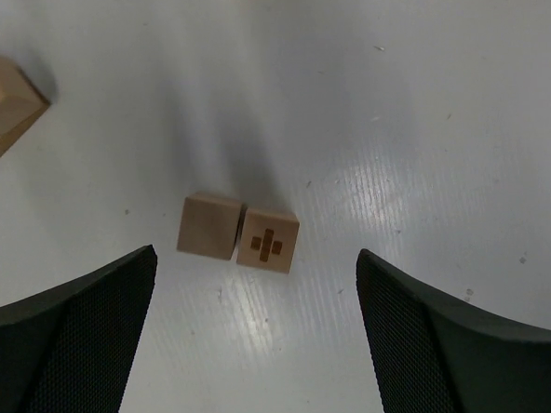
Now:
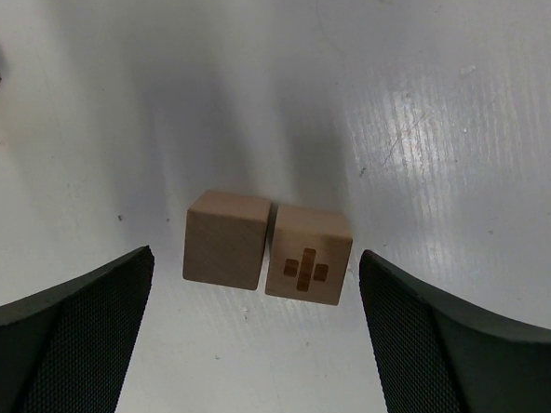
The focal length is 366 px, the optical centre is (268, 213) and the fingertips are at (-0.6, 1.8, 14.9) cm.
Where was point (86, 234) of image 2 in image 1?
[97, 225]
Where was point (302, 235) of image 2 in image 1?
[264, 219]
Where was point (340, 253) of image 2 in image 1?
[290, 233]
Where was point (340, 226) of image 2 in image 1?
[291, 215]
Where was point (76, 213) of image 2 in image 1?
[92, 207]
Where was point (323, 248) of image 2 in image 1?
[279, 229]
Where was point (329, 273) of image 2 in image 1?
[283, 248]
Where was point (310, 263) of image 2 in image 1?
[269, 240]
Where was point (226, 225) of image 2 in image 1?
[212, 210]
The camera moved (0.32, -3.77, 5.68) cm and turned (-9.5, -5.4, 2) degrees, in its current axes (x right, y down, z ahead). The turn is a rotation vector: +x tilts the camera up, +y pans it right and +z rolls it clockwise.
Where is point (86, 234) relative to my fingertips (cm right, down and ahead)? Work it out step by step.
Same point in image 1: (97, 225)
Lens distortion: small
With the camera's turn undone = (97, 225) rotated by (9.5, 5.4, -2) degrees = (136, 170)
Disparity in y = 170 - 234 = -64 px
Pixels from centre = 170 - 213 = -43 px
Depth = (focal length * move down - pixels from centre * move ahead) / disparity = (366 * (-3.77) - (-43) * 5.68) / (-64) = (-1379.82 - (-244.24)) / (-64) = -1135.58 / (-64) = 17.7 cm
Right of the camera ~ -8.9 cm
Down from the camera ~ 1.1 cm
From the fingertips = (right, down, depth) - fingertips = (-8.9, 1.1, 17.7) - (-0.6, 1.8, 14.9) = (-8.3, -0.7, 2.8) cm
Is that point where the fingertips would close? no
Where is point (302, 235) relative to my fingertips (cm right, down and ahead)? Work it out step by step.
Same point in image 1: (264, 219)
Lens distortion: small
With the camera's turn undone = (264, 219) rotated by (9.5, 5.4, -2) degrees = (298, 157)
Disparity in y = 157 - 235 = -78 px
Pixels from centre = 157 - 213 = -56 px
Depth = (focal length * move down - pixels from centre * move ahead) / disparity = (366 * (-3.77) - (-56) * 5.68) / (-78) = (-1379.82 - (-318.08)) / (-78) = -1061.74 / (-78) = 13.6 cm
Right of the camera = (x - centre x) * depth / focal length = (302 - 268) * 13.6 / 366 = 1.3 cm
Down from the camera = (y - centre y) * depth / focal length = (235 - 213) * 13.6 / 366 = 0.8 cm
From the fingertips = (right, down, depth) - fingertips = (1.3, 0.8, 13.6) - (-0.6, 1.8, 14.9) = (1.9, -1.0, -1.3) cm
Is that point where the fingertips would close? maybe
